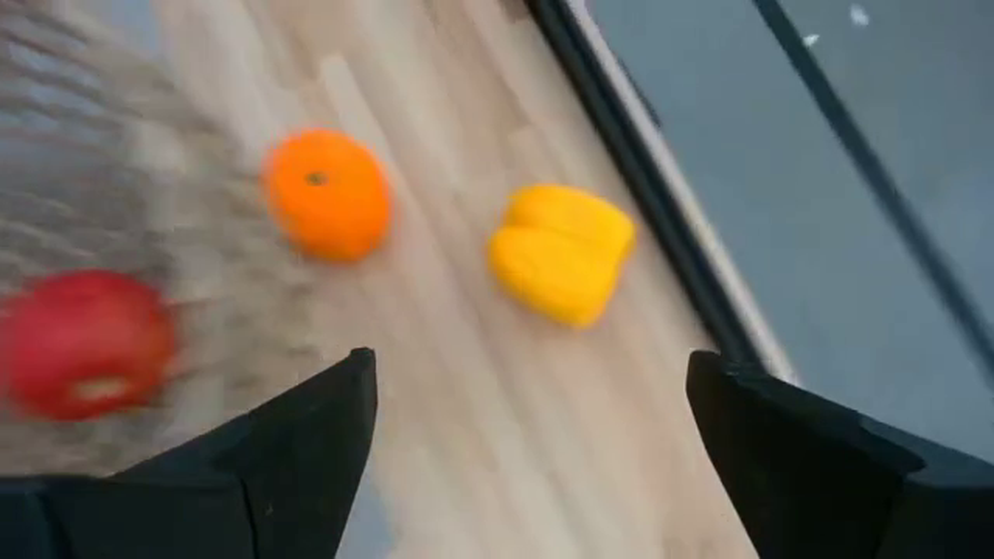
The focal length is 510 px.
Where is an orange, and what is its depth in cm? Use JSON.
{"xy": [322, 176], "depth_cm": 28.3}
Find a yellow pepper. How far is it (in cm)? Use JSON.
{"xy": [564, 238], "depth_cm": 27.4}
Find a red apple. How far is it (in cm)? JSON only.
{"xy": [87, 328], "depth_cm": 24.3}
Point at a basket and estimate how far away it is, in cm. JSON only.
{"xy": [129, 194], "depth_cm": 30.5}
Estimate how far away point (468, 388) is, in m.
0.315
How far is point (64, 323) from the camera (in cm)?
24.0
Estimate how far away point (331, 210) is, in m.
0.279
